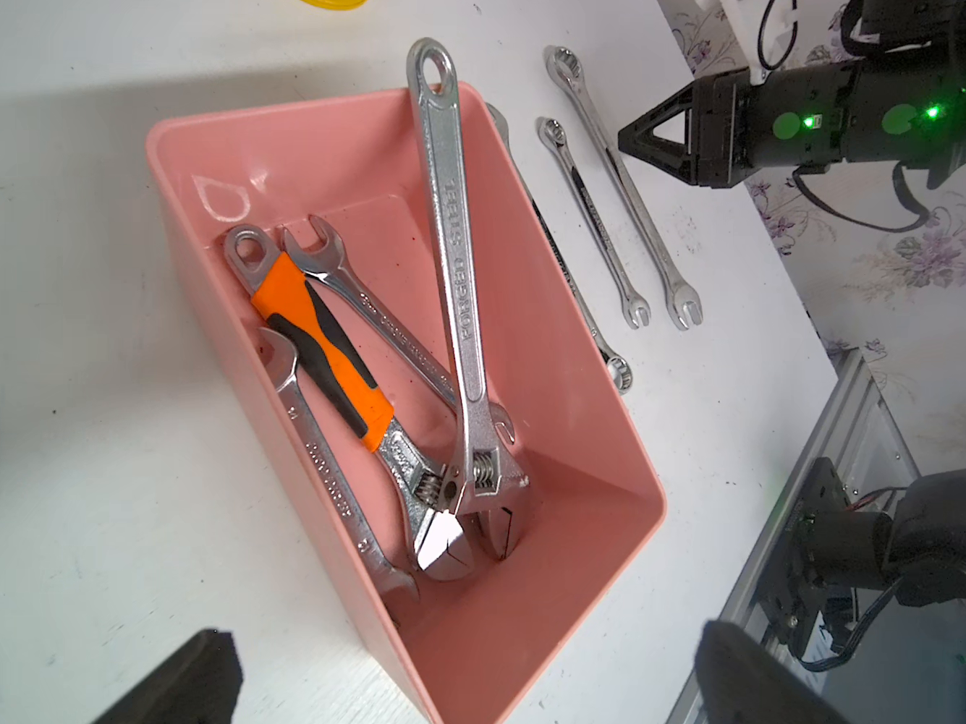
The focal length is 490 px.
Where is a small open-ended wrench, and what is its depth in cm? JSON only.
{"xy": [279, 352], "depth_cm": 23.5}
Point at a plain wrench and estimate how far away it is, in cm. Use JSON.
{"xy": [564, 66], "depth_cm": 42.4}
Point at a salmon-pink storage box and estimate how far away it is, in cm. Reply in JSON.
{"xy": [265, 165], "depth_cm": 21.2}
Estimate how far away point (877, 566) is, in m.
0.409
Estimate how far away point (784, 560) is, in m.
0.445
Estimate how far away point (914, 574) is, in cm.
38.4
